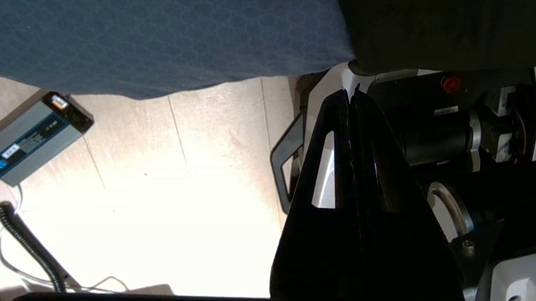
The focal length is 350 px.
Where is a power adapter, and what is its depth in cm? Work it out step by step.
Location: (33, 139)
Edge pixels: (15, 116), (48, 161)
Size in pixels = √((48 − 15)² + (161 − 116)²) = 56 px
Actual size ≈ 10.9 cm
Depth = focal length × actual size ÷ size in pixels = 350 × 10.9 ÷ 56 = 68.1 cm
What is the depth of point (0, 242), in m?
0.816
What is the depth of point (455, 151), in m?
0.620
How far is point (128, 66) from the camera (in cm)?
16.7
